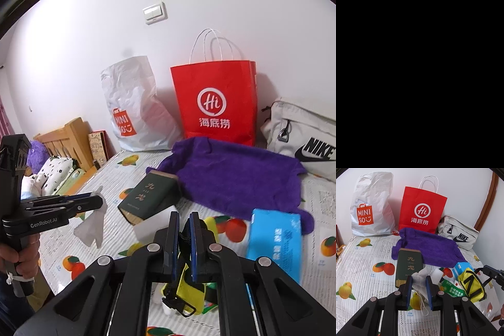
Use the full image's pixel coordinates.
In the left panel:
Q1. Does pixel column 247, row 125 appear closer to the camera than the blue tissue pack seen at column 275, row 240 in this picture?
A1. No

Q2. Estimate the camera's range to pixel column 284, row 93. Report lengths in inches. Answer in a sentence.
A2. In camera coordinates, pixel column 284, row 93 has a depth of 14.7 in.

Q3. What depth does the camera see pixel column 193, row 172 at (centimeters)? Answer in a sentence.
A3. The camera is separated from pixel column 193, row 172 by 41.0 cm.

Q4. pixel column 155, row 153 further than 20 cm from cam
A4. Yes

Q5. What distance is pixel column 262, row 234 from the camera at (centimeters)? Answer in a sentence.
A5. The estimated depth of pixel column 262, row 234 from the camera is 18.6 cm.

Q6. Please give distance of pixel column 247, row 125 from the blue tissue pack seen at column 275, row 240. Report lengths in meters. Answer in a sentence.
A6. A straight line from pixel column 247, row 125 to the blue tissue pack seen at column 275, row 240 would be 0.317 m long.

